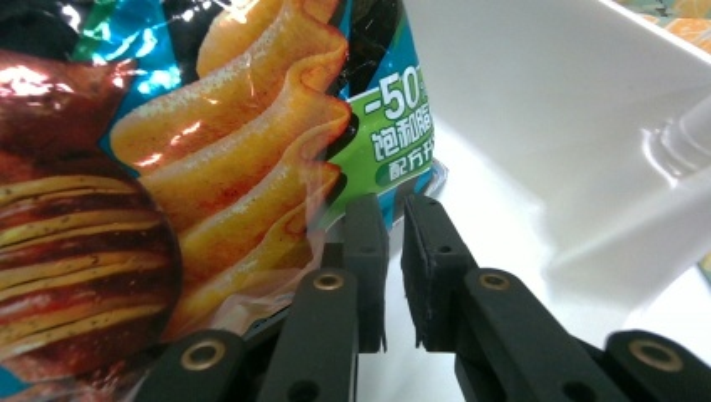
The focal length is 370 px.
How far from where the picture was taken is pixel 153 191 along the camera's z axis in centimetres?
7.2

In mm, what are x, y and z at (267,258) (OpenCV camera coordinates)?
(-21, 14, 88)

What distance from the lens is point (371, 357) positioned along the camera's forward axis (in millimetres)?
131

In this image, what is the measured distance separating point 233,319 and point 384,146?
0.206 ft

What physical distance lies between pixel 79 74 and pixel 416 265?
75 mm

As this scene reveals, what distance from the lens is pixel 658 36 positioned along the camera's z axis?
0.11 metres

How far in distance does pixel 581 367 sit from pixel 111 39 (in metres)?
0.09

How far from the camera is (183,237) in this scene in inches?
3.01

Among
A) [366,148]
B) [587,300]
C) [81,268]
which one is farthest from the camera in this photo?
[587,300]

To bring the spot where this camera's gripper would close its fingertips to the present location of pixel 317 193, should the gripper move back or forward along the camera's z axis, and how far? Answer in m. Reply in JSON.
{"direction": "back", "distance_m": 0.021}

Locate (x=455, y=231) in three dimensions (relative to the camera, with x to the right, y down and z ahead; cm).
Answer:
(2.3, 0.7, 8.5)

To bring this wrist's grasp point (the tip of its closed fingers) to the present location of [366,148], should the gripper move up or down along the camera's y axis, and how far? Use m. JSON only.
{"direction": "up", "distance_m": 0.023}

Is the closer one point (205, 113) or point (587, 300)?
point (205, 113)

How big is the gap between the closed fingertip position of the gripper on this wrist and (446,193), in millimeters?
64

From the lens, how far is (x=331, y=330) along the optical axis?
0.06 metres

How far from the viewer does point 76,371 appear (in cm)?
7.0

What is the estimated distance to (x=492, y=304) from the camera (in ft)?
0.21

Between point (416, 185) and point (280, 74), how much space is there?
0.05m

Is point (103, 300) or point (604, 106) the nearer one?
point (103, 300)

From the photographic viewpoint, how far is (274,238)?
0.287 feet

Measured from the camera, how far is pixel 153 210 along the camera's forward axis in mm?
72

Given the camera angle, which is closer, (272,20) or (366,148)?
(272,20)

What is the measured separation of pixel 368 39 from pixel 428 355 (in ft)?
0.36

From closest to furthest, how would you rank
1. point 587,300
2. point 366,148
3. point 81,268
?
1. point 81,268
2. point 366,148
3. point 587,300

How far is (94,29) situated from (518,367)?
86 millimetres

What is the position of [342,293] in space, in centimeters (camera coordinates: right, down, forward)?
(-0.2, 1.7, 6.5)

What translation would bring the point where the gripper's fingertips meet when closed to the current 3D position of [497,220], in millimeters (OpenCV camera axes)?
(54, 1, 51)
